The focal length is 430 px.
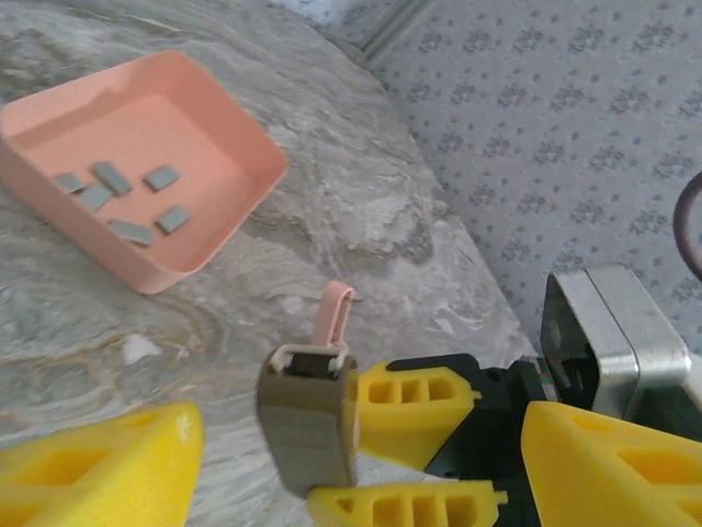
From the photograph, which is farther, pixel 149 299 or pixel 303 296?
pixel 303 296

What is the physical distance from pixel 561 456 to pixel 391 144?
0.641 metres

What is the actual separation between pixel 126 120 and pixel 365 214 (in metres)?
0.274

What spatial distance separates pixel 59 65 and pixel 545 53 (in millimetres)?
670

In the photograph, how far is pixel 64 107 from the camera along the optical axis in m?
0.269

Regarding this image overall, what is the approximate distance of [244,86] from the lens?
0.467m

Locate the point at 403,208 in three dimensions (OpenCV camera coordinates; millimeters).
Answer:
(65, -78, 601)

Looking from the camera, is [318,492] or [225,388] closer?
[318,492]

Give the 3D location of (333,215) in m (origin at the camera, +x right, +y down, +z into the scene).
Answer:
(-0.024, -0.053, 0.472)

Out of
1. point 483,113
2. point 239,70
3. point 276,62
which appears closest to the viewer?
point 239,70

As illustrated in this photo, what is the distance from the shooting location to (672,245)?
2.079ft

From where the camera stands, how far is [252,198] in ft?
1.209

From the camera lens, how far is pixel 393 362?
0.183m

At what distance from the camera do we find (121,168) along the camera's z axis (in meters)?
0.306

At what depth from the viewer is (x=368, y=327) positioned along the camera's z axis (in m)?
0.421

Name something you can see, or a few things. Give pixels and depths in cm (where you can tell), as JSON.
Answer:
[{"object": "staples", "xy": [133, 231], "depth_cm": 28.4}, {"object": "pink tray", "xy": [199, 258]}]

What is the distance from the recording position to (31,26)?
0.310 meters
